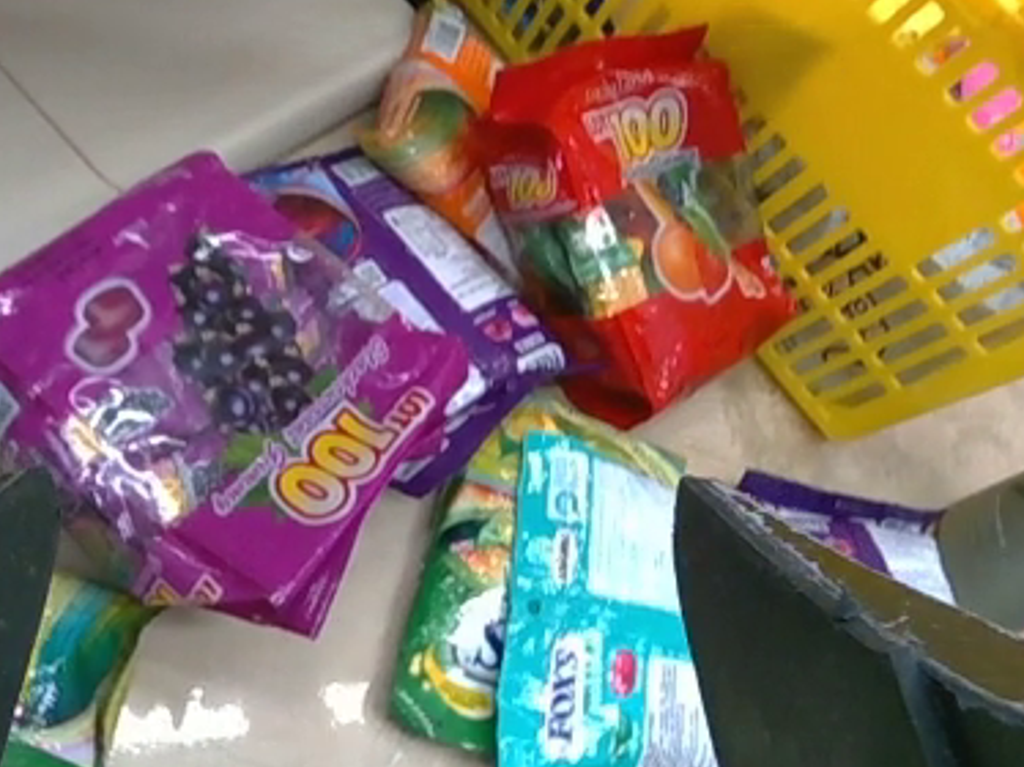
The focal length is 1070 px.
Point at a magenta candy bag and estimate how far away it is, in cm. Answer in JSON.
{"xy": [179, 357], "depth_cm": 36.4}
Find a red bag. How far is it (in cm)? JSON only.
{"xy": [611, 138], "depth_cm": 50.4}
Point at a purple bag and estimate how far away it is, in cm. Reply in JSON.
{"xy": [398, 247], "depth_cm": 47.6}
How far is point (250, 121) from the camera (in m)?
0.483
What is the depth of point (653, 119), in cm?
52.0
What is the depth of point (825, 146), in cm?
51.7
